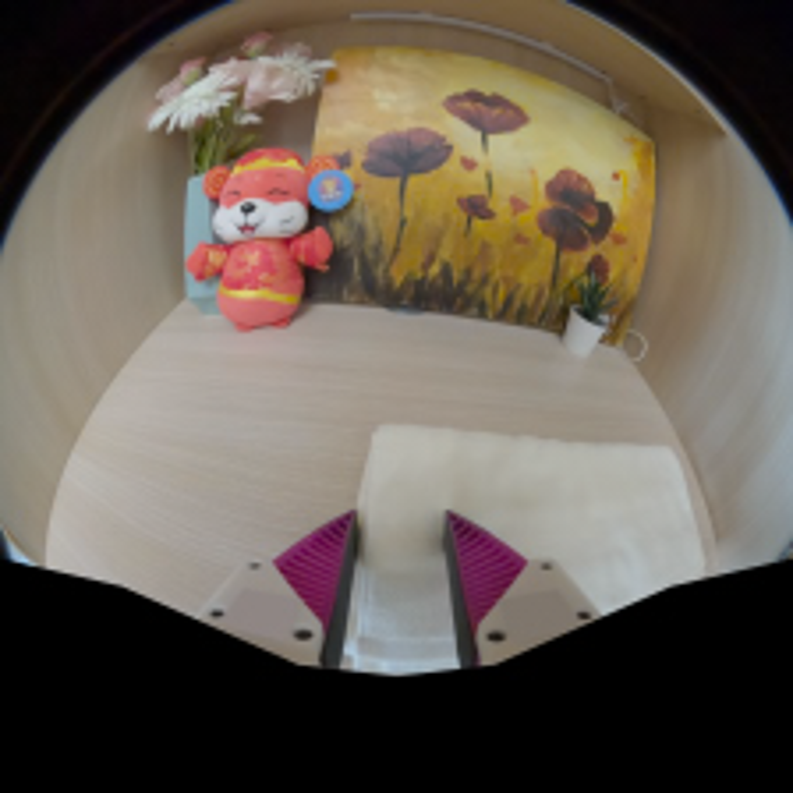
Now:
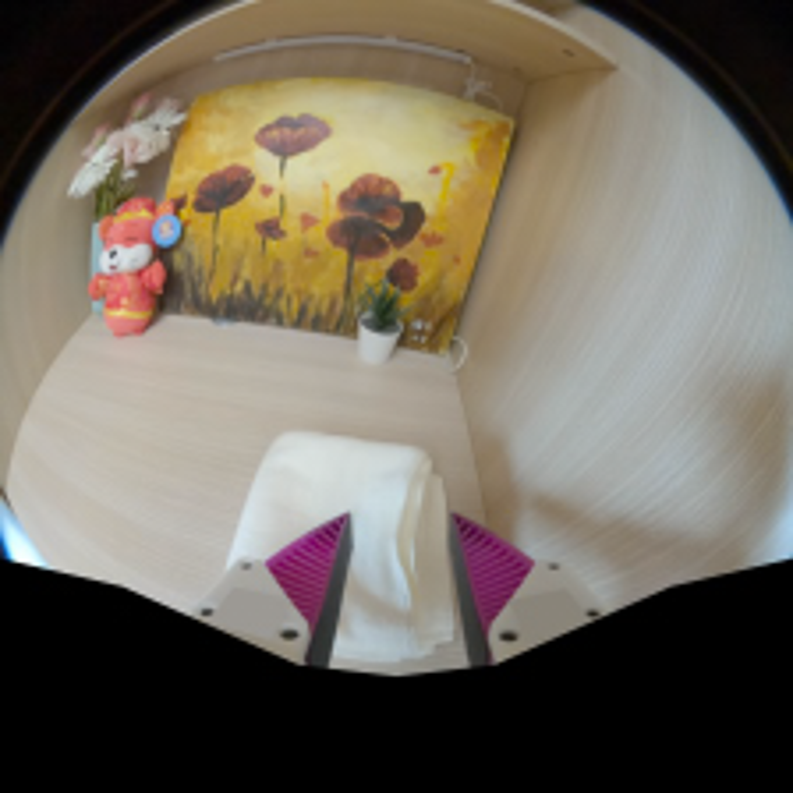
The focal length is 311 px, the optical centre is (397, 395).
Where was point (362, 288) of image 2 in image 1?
[567, 281]
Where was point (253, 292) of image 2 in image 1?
[452, 276]
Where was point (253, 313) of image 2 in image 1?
[449, 301]
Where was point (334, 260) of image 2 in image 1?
[543, 249]
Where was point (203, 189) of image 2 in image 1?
[378, 149]
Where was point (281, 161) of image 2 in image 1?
[482, 135]
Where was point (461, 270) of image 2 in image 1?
[637, 269]
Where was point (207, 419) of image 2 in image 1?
[471, 427]
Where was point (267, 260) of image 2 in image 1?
[472, 241]
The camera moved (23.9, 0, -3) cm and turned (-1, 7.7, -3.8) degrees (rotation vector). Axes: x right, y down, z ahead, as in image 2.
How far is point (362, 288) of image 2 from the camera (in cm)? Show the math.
Same point in image 1: (567, 281)
Lens distortion: too large to triangulate
Estimated depth ~ 41.2 cm
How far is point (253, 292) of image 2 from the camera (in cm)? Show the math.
Same point in image 1: (452, 276)
Lens distortion: too large to triangulate
Estimated depth ~ 40.0 cm
